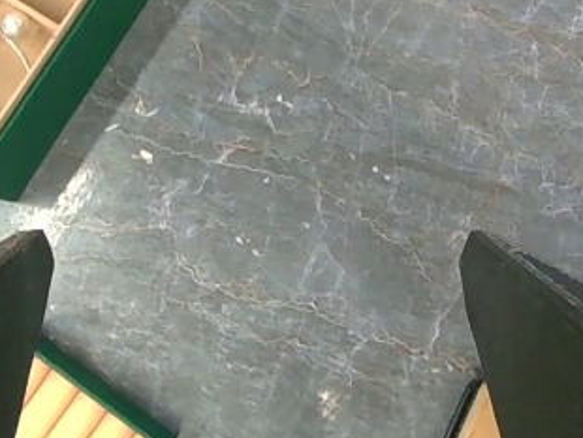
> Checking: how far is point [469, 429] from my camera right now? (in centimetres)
approximately 35.6 centimetres
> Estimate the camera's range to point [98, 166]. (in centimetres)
approximately 37.5 centimetres
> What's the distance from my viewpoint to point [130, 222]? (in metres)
approximately 0.373 metres
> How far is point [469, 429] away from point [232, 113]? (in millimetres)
approximately 191 millimetres
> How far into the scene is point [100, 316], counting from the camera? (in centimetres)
approximately 37.1 centimetres
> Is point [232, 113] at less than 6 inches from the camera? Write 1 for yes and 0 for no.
0
